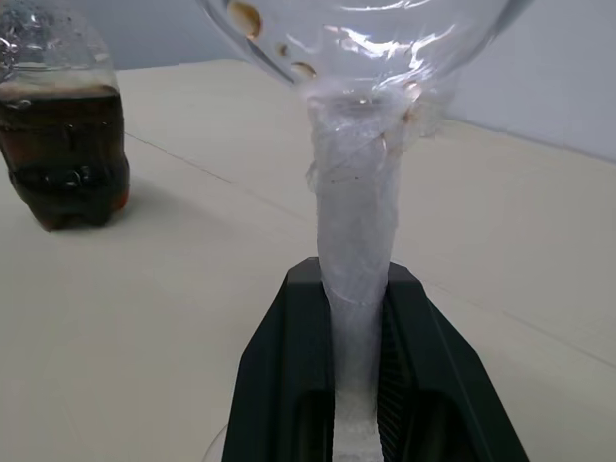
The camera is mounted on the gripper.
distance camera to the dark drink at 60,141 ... 21.3 centimetres
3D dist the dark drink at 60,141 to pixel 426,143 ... 35.2 centimetres
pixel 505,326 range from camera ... 20.6 centimetres
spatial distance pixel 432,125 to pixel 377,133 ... 44.3 centimetres
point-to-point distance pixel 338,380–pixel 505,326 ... 16.7 centimetres
